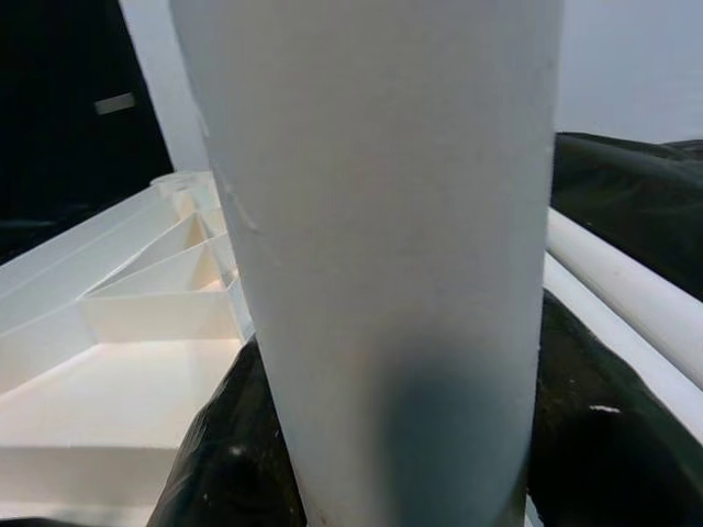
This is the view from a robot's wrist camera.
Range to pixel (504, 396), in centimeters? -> 5.6 cm
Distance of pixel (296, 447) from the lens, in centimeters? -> 6.0 cm
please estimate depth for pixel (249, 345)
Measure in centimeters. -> 7.0 cm
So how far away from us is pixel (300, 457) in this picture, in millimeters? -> 60 mm
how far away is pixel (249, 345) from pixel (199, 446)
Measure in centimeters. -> 1.7 cm
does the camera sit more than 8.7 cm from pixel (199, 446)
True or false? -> False
